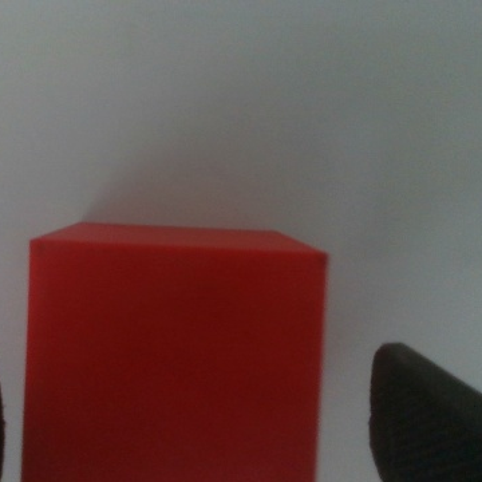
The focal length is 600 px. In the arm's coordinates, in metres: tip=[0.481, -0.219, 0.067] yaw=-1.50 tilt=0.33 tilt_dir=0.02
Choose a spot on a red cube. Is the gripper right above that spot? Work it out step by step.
Red cube: pixel (174, 355)
Where the gripper would land: (199, 389)
Offset right in the image ≈ -0.004 m
Offset up in the image ≈ 0.009 m
Image right, in the arm's axes = (cos(yaw), sin(yaw)) = (cos(-1.50), sin(-1.50)) = (0.071, -0.997)
Image up, in the arm's axes = (-sin(yaw), cos(yaw)) = (0.997, 0.071)
Move = offset right * image right + offset up * image up = -0.004 * (0.071, -0.997) + 0.009 * (0.997, 0.071) = (0.009, 0.005) m
New position = tip + move = (0.481, -0.219) + (0.009, 0.005) = (0.490, -0.214) m
Distance to move = sqrt(0.009^2 + 0.005^2) = 0.010 m
Lined up (within 0.02 m)? 0.010 < 0.02, so yes
